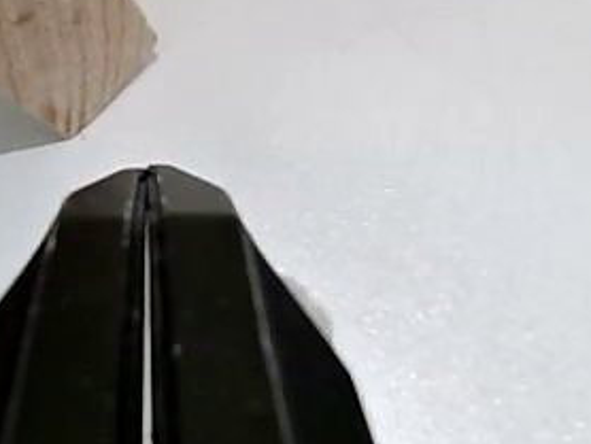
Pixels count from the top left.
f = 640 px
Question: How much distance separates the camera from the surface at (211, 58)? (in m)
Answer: 0.117m

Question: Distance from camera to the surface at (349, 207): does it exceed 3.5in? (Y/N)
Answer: Y

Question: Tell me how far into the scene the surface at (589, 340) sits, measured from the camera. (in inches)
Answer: 4.3in

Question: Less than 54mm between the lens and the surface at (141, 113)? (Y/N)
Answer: N

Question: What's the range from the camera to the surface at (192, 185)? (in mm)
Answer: 90mm

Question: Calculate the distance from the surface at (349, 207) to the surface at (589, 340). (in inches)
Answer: 1.5in

